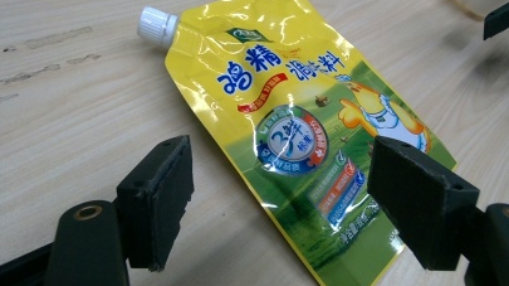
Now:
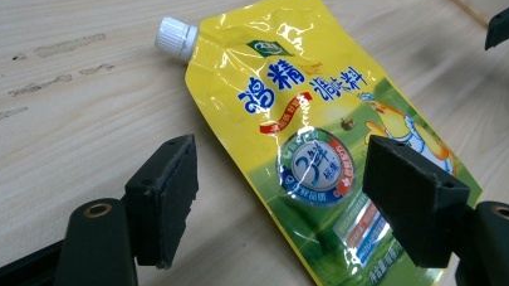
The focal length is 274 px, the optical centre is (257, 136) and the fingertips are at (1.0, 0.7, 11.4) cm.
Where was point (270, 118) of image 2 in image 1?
[248, 98]
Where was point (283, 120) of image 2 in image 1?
[260, 99]
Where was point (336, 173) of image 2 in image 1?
[309, 145]
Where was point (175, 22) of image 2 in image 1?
[156, 11]
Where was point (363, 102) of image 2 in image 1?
[339, 82]
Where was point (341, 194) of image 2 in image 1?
[314, 164]
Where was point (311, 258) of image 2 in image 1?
[286, 224]
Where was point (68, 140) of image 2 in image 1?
[57, 122]
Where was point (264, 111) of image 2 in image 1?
[242, 92]
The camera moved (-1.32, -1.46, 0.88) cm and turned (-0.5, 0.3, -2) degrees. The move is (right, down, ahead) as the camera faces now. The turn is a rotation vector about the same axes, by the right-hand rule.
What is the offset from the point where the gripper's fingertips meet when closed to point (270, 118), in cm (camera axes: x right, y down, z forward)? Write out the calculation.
Same point in image 1: (248, 98)
Lens distortion: small
Corrected for the turn = (248, 98) rotated by (0.5, -0.3, 2) degrees = (248, 95)
Parallax in y = 95 - 118 = -23 px
Pixels from centre = 95 - 136 = -41 px
Depth = (focal length × move down - pixels from centre × move ahead) / parallax = (274 × (-1.46) - (-41) × 0.88) / (-23) = (-400.04 - (-36.08)) / (-23) = -363.96 / (-23) = 15.8 cm
Right of the camera = (x - centre x) × depth / focal length = (270 - 257) × 15.8 / 274 = 0.7 cm
Down from the camera = (y - centre y) × depth / focal length = (118 - 136) × 15.8 / 274 = -1.0 cm
Offset = (right, down, depth) - fingertips = (0.7, -1.0, 15.8) - (1.0, 0.7, 11.4) = (-0.3, -1.7, 4.4) cm
Would the fingertips close on that exact spot? no
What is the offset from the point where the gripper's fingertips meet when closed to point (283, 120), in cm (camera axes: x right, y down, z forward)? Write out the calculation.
Same point in image 1: (260, 99)
Lens distortion: small
Corrected for the turn = (260, 99) rotated by (0.5, -0.3, 2) degrees = (260, 97)
Parallax in x = 260 - 283 = -23 px
Pixels from centre = 260 - 257 = 3 px
Depth = (focal length × move right - pixels from centre × move ahead) / parallax = (274 × (-1.32) - 3 × 0.88) / (-23) = (-361.68 - 2.64) / (-23) = -364.32 / (-23) = 15.8 cm
Right of the camera = (x - centre x) × depth / focal length = (283 - 257) × 15.8 / 274 = 1.5 cm
Down from the camera = (y - centre y) × depth / focal length = (120 - 136) × 15.8 / 274 = -0.9 cm
Offset = (right, down, depth) - fingertips = (1.5, -0.9, 15.8) - (1.0, 0.7, 11.4) = (0.5, -1.6, 4.4) cm
Would the fingertips close on that exact spot? no
